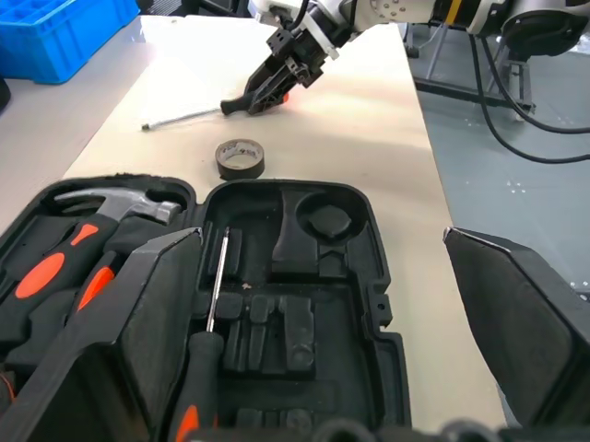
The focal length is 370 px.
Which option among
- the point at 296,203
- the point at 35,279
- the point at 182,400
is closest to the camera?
the point at 182,400

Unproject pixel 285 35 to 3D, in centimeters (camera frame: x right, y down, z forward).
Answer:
(-1.2, -20.0, 39.1)

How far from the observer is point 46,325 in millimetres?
226

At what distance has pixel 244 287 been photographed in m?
0.262

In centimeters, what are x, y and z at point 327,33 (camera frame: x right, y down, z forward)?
(3.3, -19.7, 38.1)

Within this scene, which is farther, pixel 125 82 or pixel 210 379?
pixel 125 82

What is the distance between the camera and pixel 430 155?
39.4 centimetres

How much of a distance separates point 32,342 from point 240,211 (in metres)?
0.168

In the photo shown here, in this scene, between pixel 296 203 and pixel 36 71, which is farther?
pixel 36 71

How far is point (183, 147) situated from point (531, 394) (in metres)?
0.385

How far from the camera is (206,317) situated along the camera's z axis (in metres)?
0.236

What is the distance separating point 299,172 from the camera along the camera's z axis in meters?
0.371

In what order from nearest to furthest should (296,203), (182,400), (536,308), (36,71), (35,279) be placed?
(536,308), (182,400), (35,279), (296,203), (36,71)

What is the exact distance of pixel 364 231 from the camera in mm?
287

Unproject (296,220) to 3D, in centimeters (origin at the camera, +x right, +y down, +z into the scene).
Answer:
(0.0, -0.1, 29.5)

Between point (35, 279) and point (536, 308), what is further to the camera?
point (35, 279)

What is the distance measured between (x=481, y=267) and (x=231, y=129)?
0.375 m

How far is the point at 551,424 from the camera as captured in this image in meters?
0.062

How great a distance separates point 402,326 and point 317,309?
61mm

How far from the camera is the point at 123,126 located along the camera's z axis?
42.5cm

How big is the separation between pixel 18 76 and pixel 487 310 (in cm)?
63.9

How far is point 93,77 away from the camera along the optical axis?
0.512 m

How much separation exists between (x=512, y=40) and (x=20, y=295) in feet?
1.448
